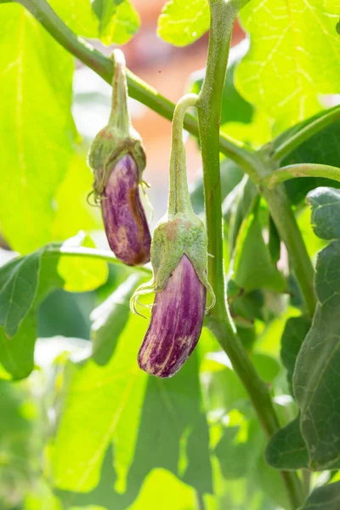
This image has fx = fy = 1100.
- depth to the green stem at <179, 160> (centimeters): 49.4
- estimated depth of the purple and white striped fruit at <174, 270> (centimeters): 48.5
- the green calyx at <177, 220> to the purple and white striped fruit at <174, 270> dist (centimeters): 2.4
